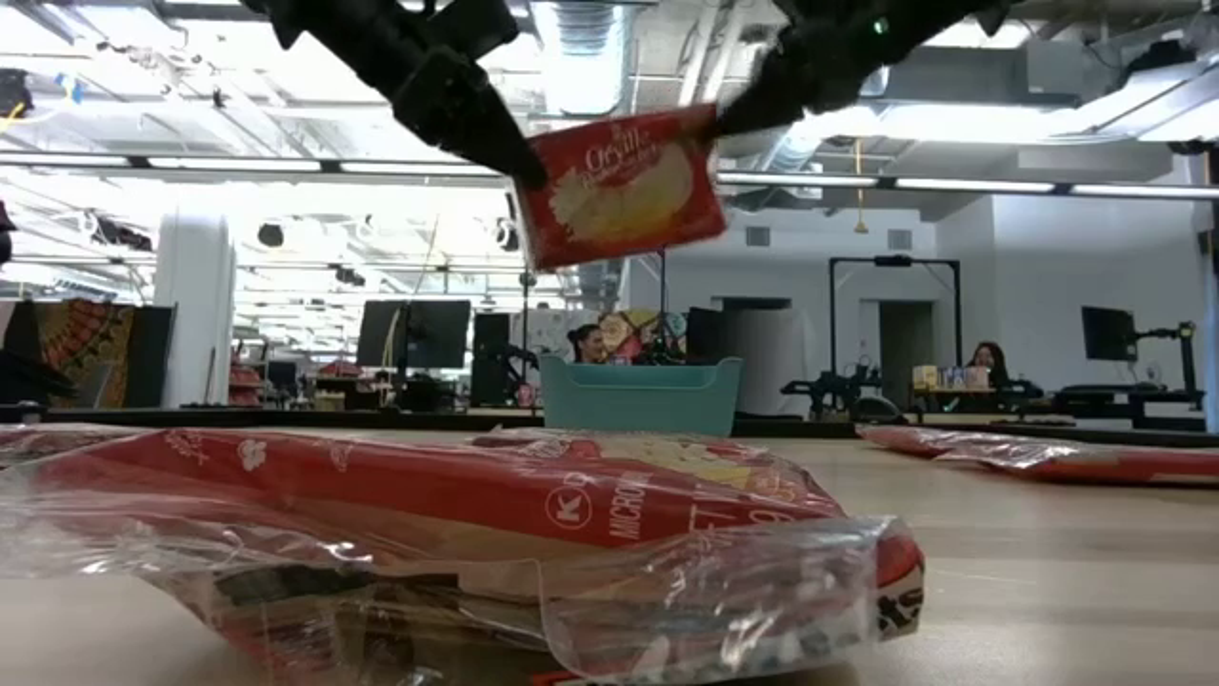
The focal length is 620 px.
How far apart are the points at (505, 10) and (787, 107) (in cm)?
21.1
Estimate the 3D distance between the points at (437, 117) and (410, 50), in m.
0.087
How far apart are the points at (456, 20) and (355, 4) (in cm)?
6.8
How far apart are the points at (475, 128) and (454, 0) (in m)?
0.085
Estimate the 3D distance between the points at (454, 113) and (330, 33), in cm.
10.1
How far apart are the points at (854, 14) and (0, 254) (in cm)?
58.9
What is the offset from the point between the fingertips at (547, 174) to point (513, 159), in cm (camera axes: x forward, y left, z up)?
-1.7, 2.5, 0.7
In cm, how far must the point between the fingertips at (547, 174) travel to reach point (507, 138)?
4.2
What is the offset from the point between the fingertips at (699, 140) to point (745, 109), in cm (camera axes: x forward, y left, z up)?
-2.8, -2.9, 1.3
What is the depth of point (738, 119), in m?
0.454
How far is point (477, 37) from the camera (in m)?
0.441
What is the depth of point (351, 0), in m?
0.427
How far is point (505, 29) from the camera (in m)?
0.470
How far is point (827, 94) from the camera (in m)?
0.373
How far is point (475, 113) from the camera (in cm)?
44.3
